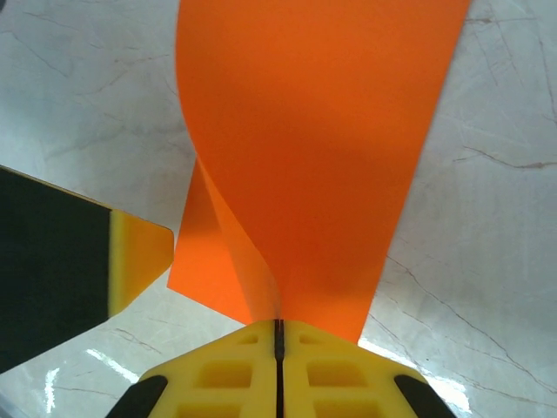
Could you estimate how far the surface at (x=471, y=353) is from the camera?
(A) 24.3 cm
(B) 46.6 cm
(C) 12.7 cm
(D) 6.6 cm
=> (C) 12.7 cm
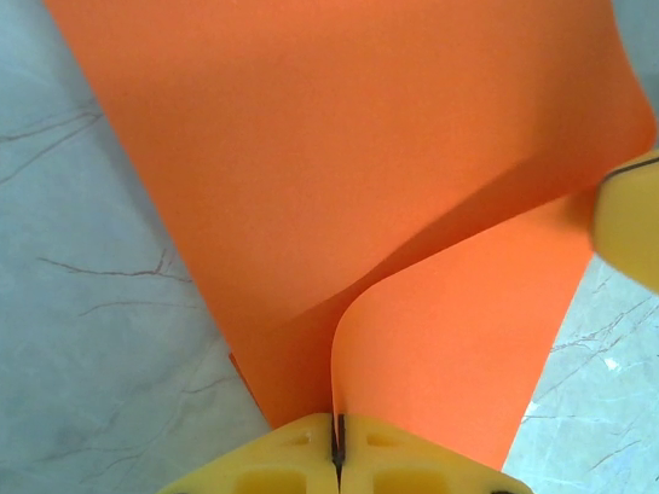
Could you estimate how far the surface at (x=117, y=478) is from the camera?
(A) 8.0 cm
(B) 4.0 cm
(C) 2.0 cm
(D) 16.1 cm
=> (A) 8.0 cm
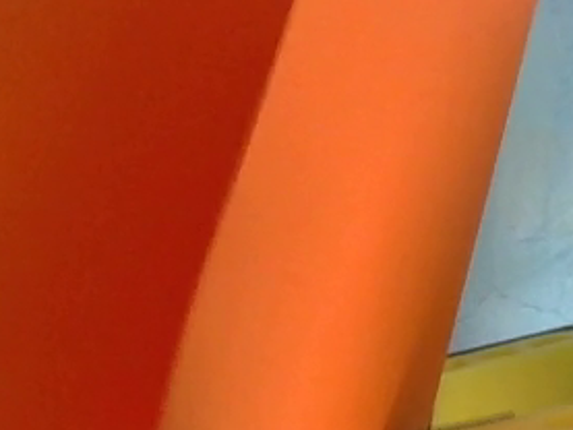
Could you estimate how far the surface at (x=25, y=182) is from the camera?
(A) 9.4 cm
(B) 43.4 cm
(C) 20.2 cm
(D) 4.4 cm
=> (A) 9.4 cm
